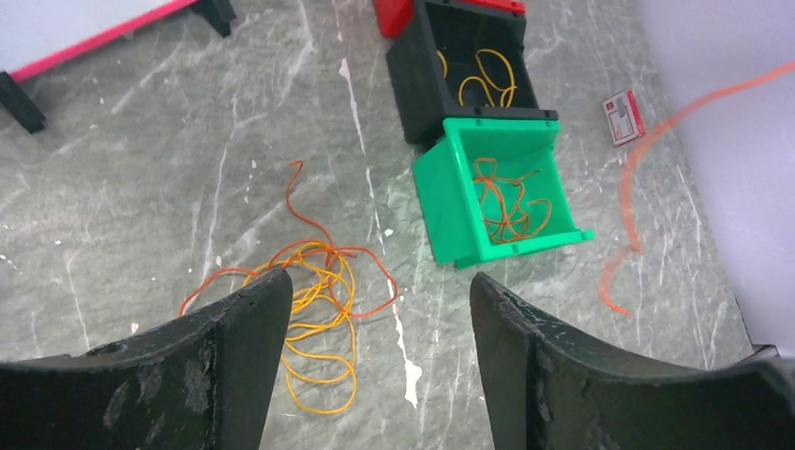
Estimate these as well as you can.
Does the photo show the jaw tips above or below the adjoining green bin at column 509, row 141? Below.
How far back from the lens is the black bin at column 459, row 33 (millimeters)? 409
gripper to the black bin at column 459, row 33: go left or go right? right
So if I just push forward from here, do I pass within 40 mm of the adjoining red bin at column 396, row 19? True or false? False.
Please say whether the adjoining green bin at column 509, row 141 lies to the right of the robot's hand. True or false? True.
